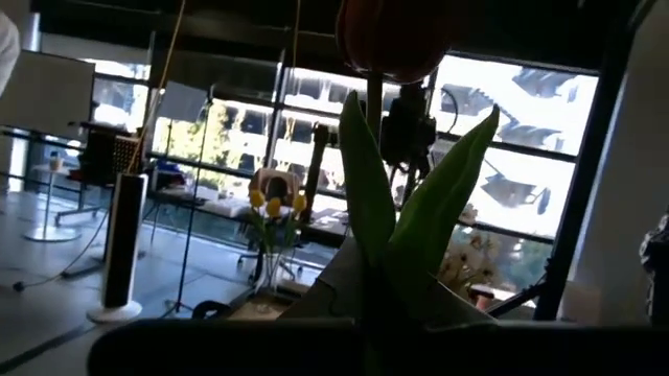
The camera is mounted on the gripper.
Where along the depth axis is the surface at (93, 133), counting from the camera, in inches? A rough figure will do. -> Approximately 93 inches
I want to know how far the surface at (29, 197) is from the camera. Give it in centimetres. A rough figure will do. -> Approximately 386 centimetres
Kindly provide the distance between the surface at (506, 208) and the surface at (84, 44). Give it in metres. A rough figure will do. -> Approximately 5.23 metres
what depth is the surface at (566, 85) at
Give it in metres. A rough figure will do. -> Approximately 3.06 metres
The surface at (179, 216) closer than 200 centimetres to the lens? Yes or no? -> No
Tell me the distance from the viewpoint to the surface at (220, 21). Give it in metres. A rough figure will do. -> Approximately 3.63 metres
